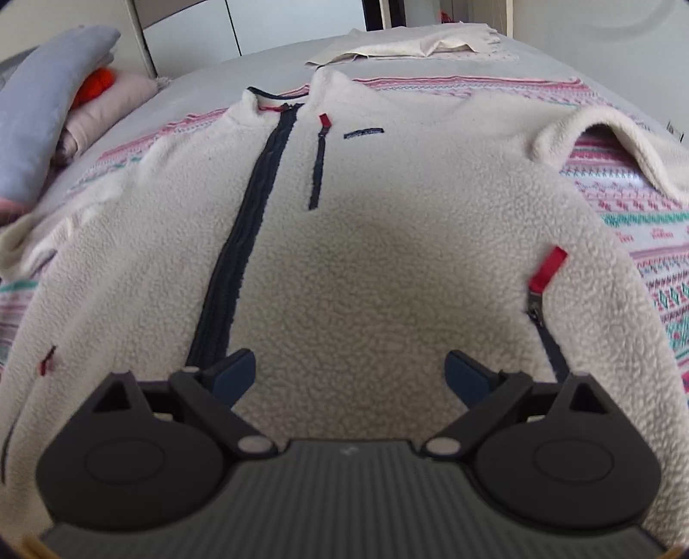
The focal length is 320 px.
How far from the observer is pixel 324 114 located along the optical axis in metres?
0.372

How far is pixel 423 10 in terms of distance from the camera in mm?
2547

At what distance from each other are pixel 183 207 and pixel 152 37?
2397 mm

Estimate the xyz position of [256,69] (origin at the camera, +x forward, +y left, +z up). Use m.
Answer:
(0.805, 0.285, 0.641)

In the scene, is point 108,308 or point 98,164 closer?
point 108,308

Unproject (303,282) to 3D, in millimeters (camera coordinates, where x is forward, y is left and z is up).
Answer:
(199, 28, -3)

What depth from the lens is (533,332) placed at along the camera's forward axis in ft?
0.488

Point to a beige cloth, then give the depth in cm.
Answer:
[414, 47], 62.9 cm

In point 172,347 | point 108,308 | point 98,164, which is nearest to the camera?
point 172,347

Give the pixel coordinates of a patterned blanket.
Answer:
[637, 215]

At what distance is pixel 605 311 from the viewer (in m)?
0.144

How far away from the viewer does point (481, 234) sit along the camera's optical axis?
0.201 meters

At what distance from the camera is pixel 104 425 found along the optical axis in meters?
0.050

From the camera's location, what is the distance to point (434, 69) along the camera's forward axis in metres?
0.550

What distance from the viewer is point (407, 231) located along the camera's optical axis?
0.213m

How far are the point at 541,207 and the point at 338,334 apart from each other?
6.71 inches

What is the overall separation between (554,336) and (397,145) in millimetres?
231

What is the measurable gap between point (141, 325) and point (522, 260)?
264mm

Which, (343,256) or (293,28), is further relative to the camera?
(293,28)

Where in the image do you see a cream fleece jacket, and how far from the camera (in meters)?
(388, 258), 0.199 meters
